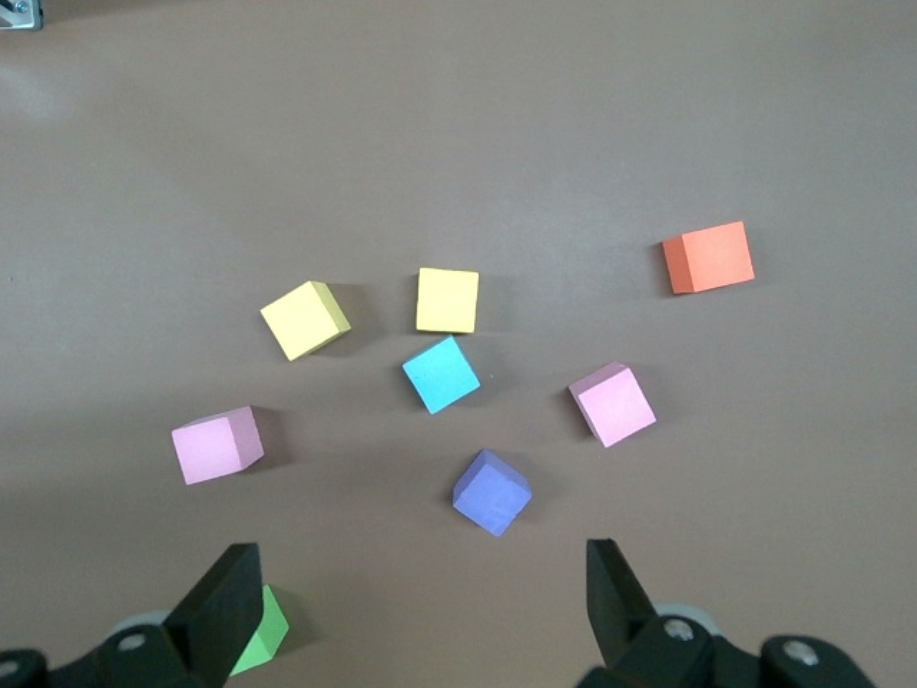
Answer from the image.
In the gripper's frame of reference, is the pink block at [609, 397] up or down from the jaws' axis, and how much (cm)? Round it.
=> The gripper's vertical error to the pink block at [609, 397], expressed in its own frame, is 4cm down.
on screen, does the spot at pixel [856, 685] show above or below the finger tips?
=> In the 2D image, the spot at pixel [856, 685] is below the finger tips.
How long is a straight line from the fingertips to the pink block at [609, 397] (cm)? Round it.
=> The distance from the fingertips to the pink block at [609, 397] is 43cm.
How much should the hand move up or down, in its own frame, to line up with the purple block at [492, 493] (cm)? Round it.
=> The up/down move of the end effector in its own frame that lines it up with the purple block at [492, 493] is 14cm down.
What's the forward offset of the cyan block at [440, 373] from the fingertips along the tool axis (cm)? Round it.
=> The remaining forward travel before the fingers are even with the cyan block at [440, 373] is 40cm.
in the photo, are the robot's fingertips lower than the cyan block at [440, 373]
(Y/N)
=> Y.
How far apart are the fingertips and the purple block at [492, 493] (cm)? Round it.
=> The Euclidean distance from the gripper fingertips to the purple block at [492, 493] is 42cm.
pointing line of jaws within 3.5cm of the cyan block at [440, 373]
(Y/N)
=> Y
